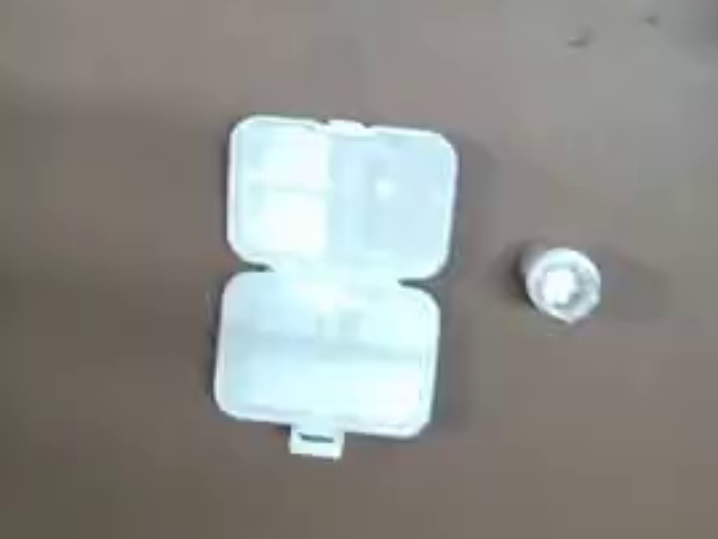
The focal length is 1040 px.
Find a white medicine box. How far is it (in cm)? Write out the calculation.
Pixel: (337, 204)
Edge pixels: (323, 454), (345, 124)
Span in the image = sqrt((345 - 323)**2 + (454 - 124)**2) = 331 px
Physical span ~ 16.2 cm
Distance = focal length * physical span / span in the image = 1040 * 16.2 / 331 = 50.9 cm
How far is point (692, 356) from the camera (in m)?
0.529
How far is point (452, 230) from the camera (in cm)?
52.6
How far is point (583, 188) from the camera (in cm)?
51.7
